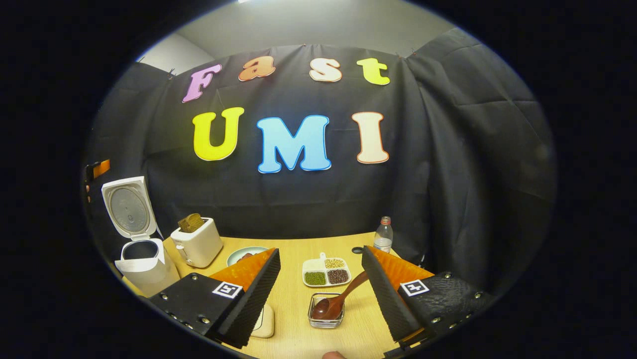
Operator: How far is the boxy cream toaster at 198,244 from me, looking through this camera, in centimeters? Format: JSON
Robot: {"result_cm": 40.5}
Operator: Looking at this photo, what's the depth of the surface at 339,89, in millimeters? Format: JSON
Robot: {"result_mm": 728}
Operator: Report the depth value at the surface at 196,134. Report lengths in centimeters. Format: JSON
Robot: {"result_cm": 64.3}
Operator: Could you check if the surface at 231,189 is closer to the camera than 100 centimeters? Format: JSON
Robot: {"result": true}
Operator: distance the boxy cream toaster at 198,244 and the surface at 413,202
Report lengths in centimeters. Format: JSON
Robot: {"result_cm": 96.2}
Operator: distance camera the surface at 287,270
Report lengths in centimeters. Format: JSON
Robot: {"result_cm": 46.8}
